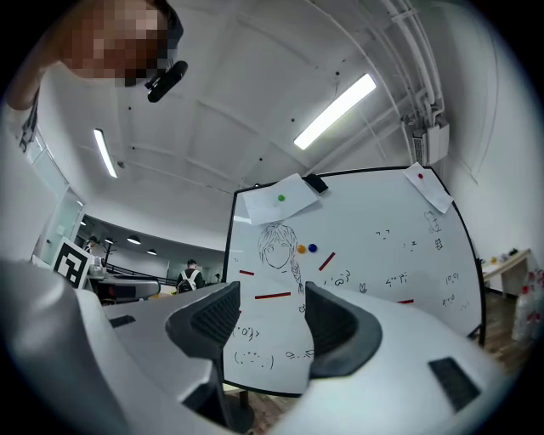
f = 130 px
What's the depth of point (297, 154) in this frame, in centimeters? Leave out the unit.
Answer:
252
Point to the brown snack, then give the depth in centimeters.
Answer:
Not in this picture
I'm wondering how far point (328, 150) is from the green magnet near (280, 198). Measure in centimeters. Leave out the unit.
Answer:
250
